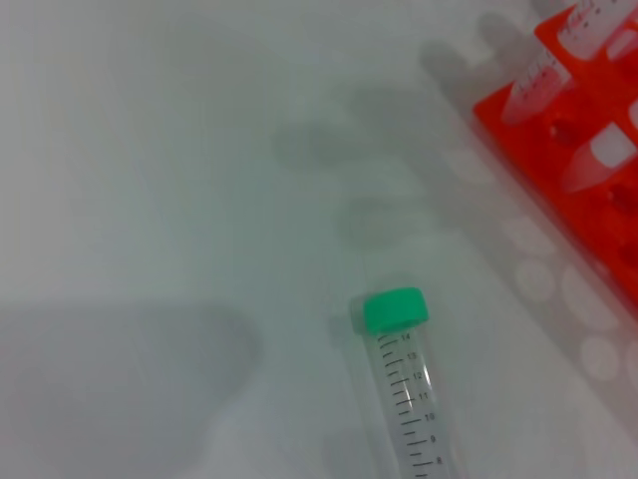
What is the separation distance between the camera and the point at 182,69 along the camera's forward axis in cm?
22.7

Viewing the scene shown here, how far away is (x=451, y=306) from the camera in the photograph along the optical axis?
214 millimetres

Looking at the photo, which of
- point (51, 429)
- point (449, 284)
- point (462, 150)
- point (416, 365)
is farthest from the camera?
point (462, 150)

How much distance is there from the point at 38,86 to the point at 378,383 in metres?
0.151

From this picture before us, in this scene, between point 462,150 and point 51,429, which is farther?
point 462,150

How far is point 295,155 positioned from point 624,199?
13.4 centimetres

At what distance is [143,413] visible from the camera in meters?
0.175

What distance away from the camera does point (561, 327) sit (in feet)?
0.731

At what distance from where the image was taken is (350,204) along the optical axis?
22.1 cm

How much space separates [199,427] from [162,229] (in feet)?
0.210

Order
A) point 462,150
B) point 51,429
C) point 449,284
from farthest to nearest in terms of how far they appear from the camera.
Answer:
point 462,150, point 449,284, point 51,429

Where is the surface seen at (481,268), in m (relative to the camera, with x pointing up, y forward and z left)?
(-0.010, 0.224, -0.062)

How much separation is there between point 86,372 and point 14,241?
0.151 ft

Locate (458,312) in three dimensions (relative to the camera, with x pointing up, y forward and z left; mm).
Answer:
(-25, 214, -51)

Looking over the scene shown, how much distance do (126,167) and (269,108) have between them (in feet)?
0.192

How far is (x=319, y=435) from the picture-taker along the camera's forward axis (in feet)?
0.607

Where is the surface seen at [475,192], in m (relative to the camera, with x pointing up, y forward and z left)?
(0.020, 0.239, -0.064)

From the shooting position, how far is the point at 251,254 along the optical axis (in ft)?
0.666

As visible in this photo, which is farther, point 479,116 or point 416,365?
point 479,116

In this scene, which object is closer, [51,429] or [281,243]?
[51,429]

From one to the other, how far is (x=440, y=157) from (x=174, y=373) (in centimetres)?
13.1

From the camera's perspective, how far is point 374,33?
0.258 m

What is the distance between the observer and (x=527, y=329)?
219mm
